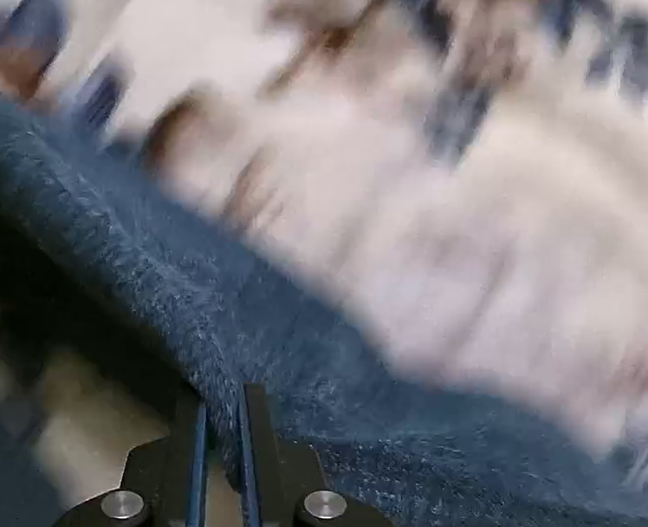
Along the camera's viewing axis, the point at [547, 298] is 13.1 centimeters out.
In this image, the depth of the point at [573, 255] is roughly 13.0 centimeters.
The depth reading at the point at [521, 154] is 13.2 centimeters.
